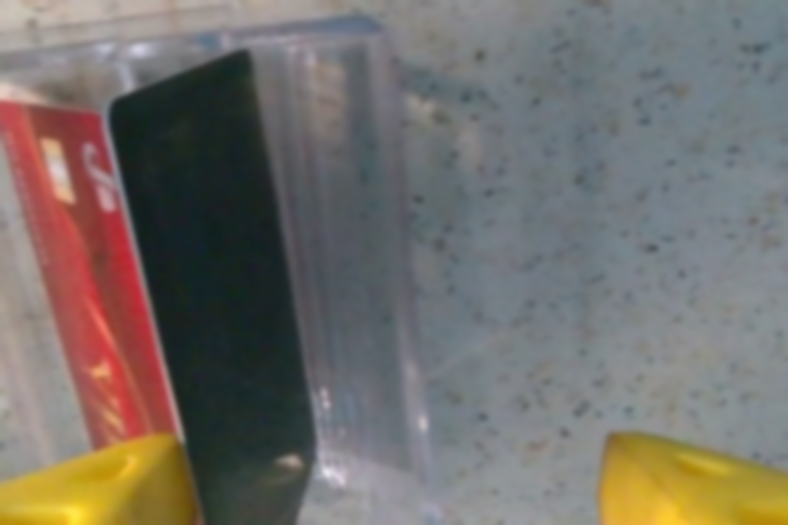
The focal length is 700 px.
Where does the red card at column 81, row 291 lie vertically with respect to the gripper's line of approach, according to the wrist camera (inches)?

0.1 up

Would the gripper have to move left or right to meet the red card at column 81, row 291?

left

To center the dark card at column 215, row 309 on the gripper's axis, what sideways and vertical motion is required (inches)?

1.0 left, then 0.6 up

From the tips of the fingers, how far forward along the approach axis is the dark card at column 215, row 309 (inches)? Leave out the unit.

0.6

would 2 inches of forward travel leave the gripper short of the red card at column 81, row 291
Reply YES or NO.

NO

